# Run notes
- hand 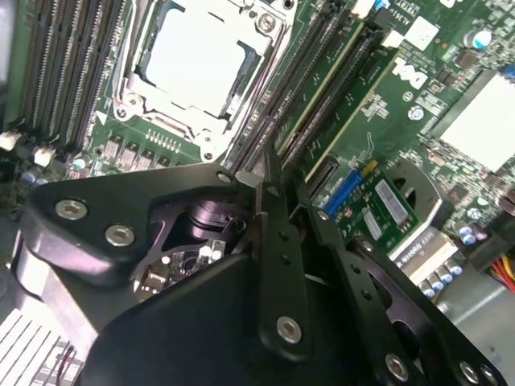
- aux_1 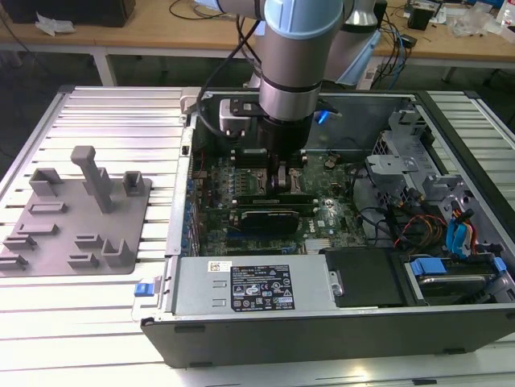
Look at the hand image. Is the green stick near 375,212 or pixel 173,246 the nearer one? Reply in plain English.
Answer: For the green stick near 375,212 versus pixel 173,246, closer to the camera is pixel 173,246.
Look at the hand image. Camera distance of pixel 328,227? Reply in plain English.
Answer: The distance from the camera to pixel 328,227 comes out to 12.4 cm.
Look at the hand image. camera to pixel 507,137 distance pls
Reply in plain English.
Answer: Pixel 507,137 sits 17.7 cm from the camera.
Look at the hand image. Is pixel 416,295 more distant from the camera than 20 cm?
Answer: No
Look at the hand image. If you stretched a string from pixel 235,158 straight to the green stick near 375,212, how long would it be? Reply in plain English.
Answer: Between pixel 235,158 and the green stick near 375,212, the distance is 8.8 cm.
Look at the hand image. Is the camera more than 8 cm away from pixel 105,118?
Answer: Yes
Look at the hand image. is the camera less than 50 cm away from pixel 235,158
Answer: Yes
